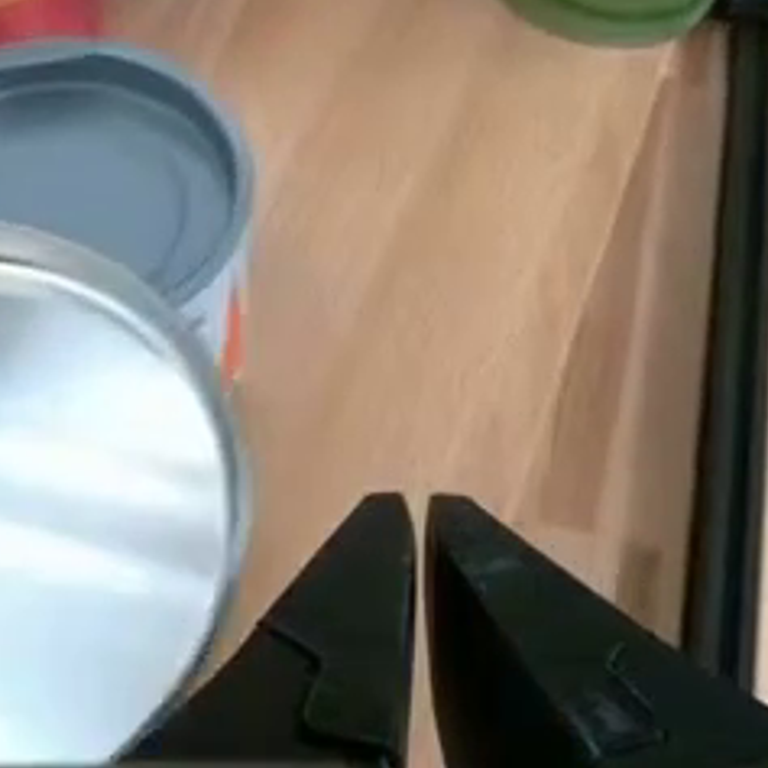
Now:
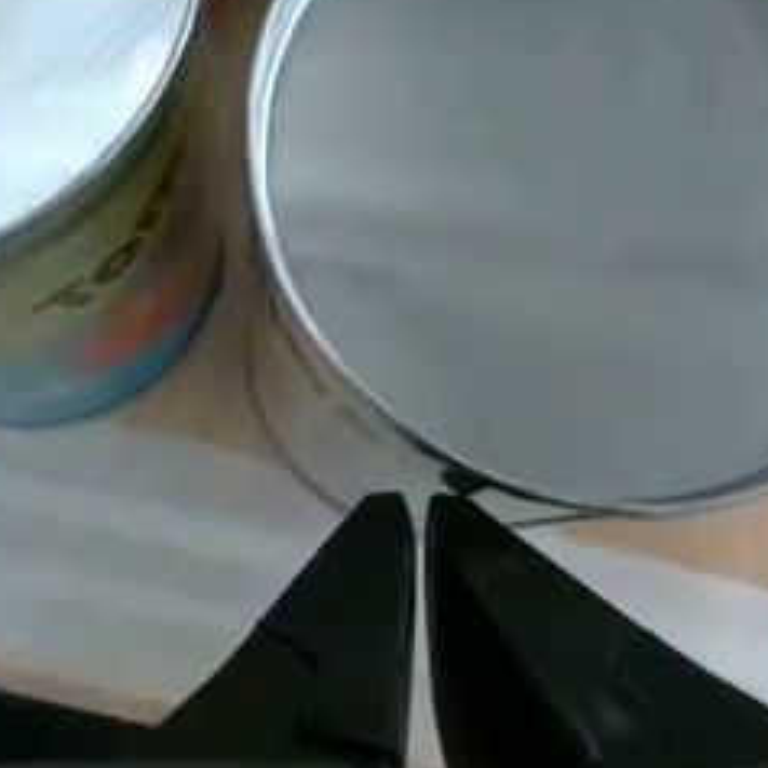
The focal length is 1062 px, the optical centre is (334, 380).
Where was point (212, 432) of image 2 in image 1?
out of view
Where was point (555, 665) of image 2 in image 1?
on the gripper
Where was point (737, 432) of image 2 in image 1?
out of view
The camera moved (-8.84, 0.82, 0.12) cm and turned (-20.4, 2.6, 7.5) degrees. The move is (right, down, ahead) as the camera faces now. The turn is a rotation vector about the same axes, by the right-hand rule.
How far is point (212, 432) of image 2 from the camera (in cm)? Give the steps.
In image 1: out of view, so can't triangulate
Depth ≈ 18.6 cm
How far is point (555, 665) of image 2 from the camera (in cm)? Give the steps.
In image 1: it moves with the camera, so can't triangulate
Depth ≈ 7.0 cm
